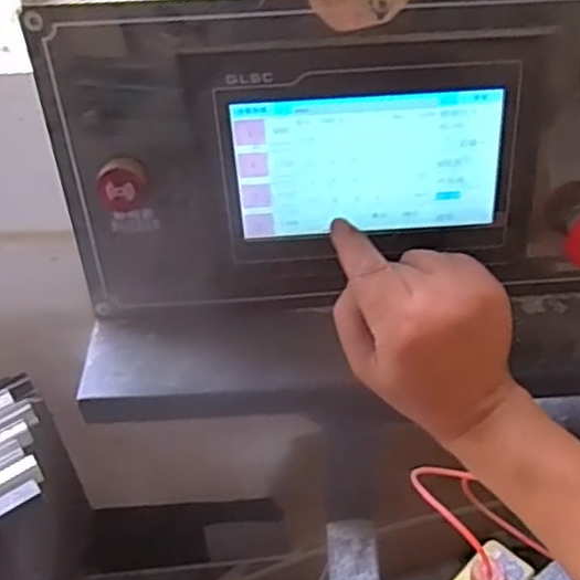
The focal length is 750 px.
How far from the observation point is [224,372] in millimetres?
468

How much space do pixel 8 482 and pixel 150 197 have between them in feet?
1.723

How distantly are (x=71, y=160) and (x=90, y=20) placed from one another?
83mm

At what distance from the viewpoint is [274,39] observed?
39.5 centimetres

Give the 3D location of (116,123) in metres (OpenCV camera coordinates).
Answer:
(-0.098, -0.095, 0.432)

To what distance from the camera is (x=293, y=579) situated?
135.6 cm

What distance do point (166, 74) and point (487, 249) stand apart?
0.730 ft

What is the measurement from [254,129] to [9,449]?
24.58 inches

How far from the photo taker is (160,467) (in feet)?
4.550

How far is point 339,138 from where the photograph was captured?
43.2cm

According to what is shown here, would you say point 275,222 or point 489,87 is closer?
point 489,87

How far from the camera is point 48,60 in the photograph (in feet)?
1.346

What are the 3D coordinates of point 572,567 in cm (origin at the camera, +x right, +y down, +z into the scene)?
(14.4, 14.1, 37.7)

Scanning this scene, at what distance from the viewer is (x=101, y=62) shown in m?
0.410

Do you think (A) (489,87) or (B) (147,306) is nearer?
(A) (489,87)

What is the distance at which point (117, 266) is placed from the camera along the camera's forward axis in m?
0.485

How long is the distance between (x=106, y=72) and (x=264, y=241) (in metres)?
0.133

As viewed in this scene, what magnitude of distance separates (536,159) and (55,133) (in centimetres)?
28.0

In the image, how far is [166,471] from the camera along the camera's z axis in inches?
54.72

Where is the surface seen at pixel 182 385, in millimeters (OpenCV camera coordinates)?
(-65, 58, 464)

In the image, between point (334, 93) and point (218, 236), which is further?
point (218, 236)
